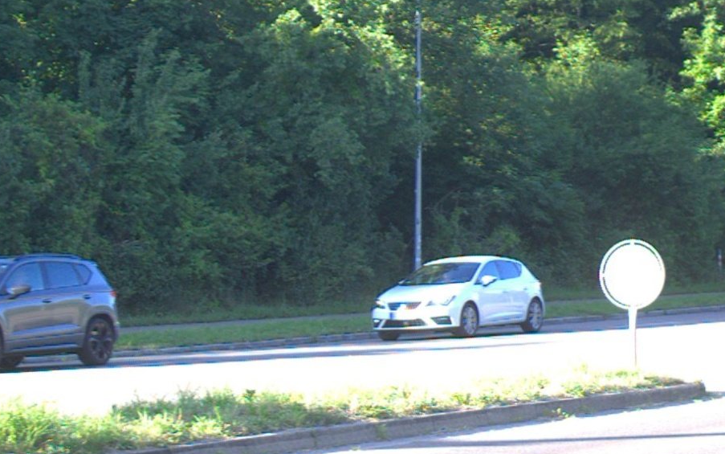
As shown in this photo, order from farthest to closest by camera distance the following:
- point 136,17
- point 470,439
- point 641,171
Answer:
1. point 641,171
2. point 136,17
3. point 470,439

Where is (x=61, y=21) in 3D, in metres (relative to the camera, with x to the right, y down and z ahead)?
(-6.24, -4.24, 57.41)

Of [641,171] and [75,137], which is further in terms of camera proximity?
[641,171]

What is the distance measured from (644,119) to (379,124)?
15815 mm

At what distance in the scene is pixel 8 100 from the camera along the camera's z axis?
54491 mm

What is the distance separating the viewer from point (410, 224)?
6916cm

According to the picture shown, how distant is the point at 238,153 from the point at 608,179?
19.3m

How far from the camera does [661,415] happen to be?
23.4 metres

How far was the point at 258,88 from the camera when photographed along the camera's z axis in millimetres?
59612

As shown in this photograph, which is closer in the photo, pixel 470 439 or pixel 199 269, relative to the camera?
pixel 470 439

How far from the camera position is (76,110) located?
170 feet

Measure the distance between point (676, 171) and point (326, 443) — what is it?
53539 mm

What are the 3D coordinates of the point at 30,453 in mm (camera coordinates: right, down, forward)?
(-2040, 1384, 16970)

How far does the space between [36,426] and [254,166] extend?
4075 centimetres

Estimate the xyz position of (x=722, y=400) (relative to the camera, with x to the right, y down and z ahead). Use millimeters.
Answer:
(3415, 1637, 26035)

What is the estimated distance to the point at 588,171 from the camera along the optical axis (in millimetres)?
72642

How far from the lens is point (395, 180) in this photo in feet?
206

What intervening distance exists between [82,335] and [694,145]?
1469 inches

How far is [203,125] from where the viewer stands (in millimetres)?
54196

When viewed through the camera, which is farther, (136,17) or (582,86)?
(582,86)

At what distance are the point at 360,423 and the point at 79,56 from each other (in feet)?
127

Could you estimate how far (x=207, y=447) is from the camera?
1859cm

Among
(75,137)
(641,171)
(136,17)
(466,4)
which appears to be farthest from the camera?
(641,171)
